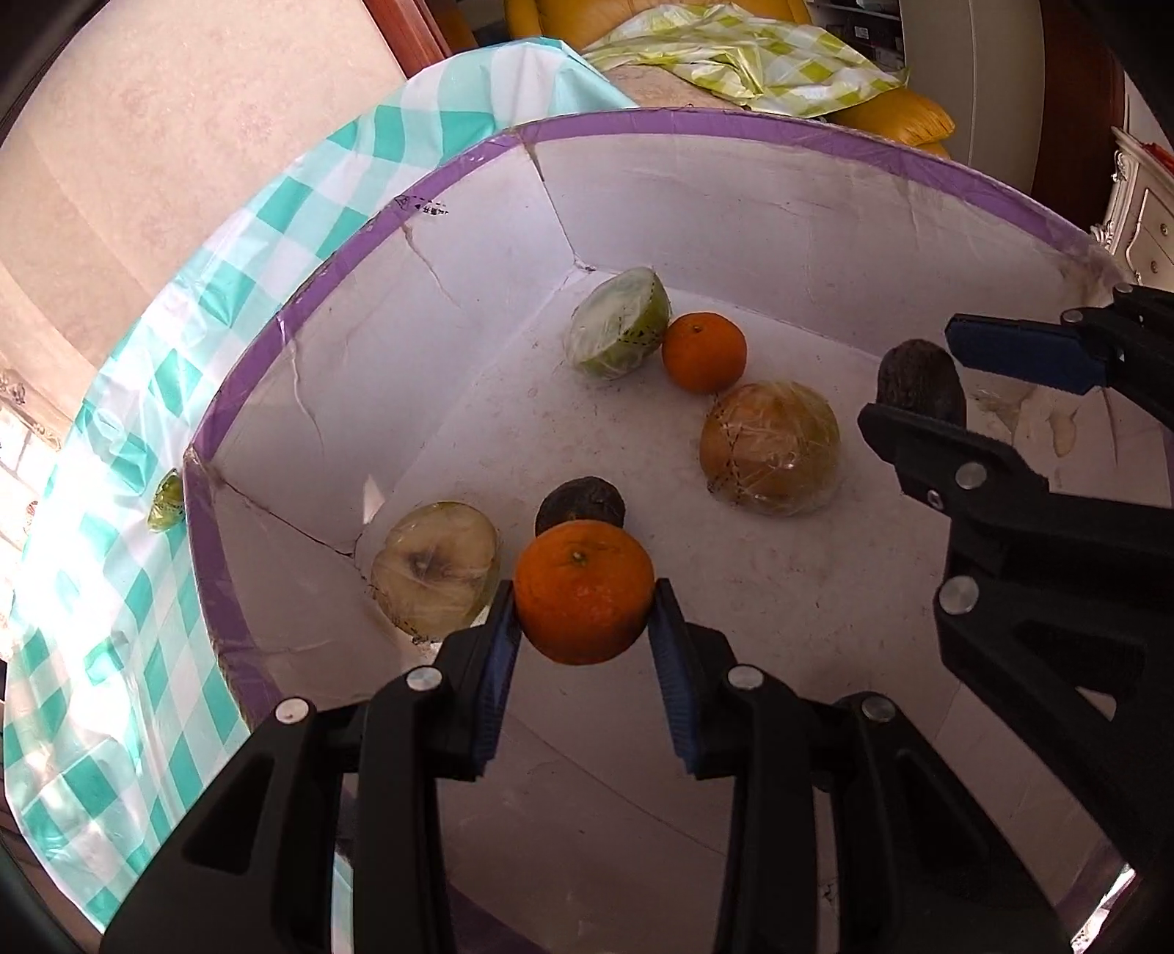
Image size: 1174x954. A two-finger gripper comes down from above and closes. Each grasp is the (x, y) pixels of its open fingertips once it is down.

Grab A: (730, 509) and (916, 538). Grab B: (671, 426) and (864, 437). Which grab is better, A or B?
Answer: B

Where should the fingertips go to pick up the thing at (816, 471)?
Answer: [[677, 443], [859, 476]]

